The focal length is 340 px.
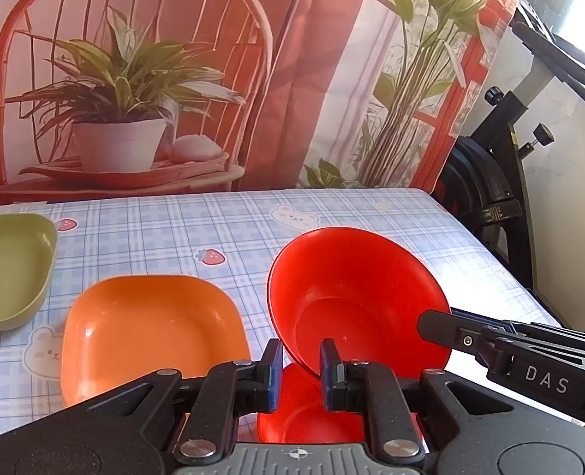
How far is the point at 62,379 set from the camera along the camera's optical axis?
19.0 cm

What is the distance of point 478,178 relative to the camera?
826 mm

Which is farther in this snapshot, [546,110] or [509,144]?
[546,110]

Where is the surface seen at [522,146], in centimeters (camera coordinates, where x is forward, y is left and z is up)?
(74.5, -60.2, 25.4)

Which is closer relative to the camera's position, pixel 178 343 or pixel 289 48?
pixel 178 343

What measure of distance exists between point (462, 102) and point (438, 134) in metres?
0.102

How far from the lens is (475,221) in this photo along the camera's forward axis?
0.832m

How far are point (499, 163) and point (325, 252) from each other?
78.9cm

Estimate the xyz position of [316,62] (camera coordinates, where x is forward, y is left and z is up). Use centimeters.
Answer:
(51.3, -3.7, 28.7)

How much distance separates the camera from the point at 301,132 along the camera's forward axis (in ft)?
1.997

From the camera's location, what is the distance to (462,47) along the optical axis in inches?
22.86

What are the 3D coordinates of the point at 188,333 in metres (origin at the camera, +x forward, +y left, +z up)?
(0.286, 0.092, -0.083)

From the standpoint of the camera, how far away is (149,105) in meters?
0.445

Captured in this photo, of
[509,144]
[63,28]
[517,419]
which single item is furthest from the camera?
[509,144]

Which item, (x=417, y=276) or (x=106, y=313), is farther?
(x=106, y=313)

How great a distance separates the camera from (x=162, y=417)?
0.072m

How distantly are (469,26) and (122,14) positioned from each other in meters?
0.634

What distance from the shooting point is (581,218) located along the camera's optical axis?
0.794m

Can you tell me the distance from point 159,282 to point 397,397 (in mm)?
256

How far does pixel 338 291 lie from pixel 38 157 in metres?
0.480

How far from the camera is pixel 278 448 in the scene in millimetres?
57

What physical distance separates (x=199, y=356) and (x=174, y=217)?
198 millimetres

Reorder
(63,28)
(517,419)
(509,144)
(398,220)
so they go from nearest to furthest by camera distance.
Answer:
(517,419) < (63,28) < (398,220) < (509,144)
